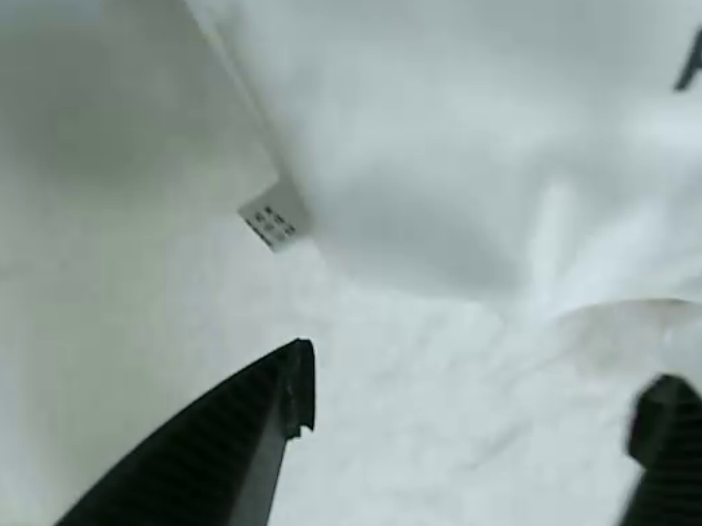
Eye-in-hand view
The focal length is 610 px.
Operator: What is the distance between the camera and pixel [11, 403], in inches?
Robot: About 7.6 inches from the camera.
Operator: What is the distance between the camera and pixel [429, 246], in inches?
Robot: About 6.6 inches from the camera.
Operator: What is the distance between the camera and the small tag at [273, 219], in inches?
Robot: About 6.5 inches from the camera.
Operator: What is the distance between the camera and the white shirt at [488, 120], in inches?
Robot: About 6.0 inches from the camera.
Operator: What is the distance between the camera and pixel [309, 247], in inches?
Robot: About 6.6 inches from the camera.
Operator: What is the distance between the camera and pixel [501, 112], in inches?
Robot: About 6.0 inches from the camera.
